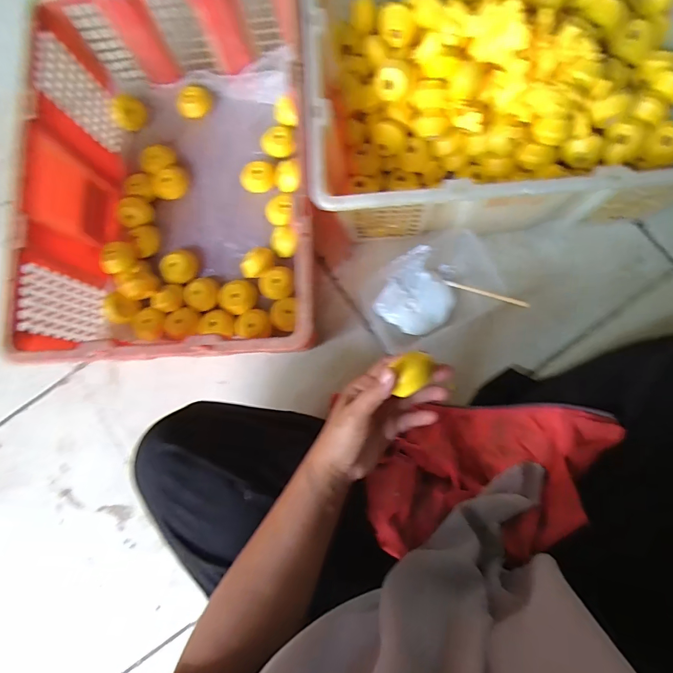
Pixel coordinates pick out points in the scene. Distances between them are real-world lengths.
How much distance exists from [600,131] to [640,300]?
22.7cm

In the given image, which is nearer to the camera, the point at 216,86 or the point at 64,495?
the point at 64,495

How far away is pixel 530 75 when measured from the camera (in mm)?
478

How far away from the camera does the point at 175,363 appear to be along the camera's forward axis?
0.622 m

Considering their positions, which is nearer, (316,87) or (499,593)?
(499,593)

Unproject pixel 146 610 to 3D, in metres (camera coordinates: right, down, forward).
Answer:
(-0.257, 0.373, 0.535)

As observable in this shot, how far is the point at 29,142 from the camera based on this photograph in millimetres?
499

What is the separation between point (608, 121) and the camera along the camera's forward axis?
1.624 feet

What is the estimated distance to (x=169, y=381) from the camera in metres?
0.624

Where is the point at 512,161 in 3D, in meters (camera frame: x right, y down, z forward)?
(0.230, -0.227, 0.529)

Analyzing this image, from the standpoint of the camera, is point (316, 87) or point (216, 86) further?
point (216, 86)

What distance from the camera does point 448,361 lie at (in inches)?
21.83

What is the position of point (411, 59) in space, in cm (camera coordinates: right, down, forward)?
(9.2, -33.6, 50.0)

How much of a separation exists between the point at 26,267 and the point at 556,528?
25.77 inches

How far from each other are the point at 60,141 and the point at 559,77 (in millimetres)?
625

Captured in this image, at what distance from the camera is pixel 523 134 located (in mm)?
508

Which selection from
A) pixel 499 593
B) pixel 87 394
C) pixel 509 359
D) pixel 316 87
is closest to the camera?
pixel 499 593

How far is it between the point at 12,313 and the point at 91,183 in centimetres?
23.2

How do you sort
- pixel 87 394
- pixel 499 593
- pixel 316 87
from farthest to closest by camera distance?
pixel 87 394 > pixel 316 87 > pixel 499 593

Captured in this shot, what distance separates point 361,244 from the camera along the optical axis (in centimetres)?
60.2

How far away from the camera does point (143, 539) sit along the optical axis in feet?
1.856

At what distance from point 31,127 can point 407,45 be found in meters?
0.478

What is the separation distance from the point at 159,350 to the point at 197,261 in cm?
21.8
